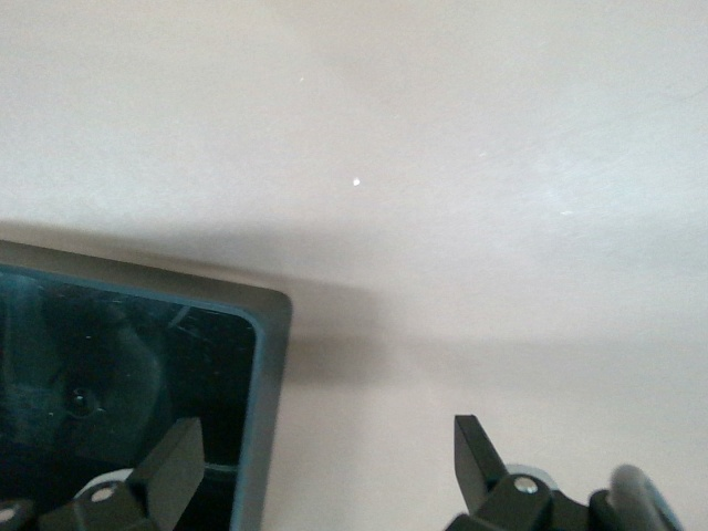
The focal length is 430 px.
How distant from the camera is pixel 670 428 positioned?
11.15 inches

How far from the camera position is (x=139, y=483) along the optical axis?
113 millimetres

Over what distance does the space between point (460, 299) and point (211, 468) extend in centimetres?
20.7

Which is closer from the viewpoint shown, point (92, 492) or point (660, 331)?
point (92, 492)

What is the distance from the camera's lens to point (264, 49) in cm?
28.2

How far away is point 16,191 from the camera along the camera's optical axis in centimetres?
30.8

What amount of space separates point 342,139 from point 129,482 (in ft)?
0.748

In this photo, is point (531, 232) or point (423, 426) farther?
point (423, 426)

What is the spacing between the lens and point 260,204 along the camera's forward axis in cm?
29.3

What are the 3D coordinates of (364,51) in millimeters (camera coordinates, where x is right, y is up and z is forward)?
(5, 140, 276)

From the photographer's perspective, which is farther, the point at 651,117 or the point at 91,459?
the point at 91,459

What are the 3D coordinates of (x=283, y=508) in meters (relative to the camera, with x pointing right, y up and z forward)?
(-0.054, -0.179, 0.315)

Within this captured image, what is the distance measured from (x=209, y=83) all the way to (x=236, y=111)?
26mm

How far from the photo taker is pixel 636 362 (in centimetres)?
28.1

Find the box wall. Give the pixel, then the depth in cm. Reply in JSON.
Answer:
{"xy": [260, 397], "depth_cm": 22.4}

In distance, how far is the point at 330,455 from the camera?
0.308m

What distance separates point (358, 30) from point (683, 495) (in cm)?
37.7

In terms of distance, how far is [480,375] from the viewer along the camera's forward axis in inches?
11.49
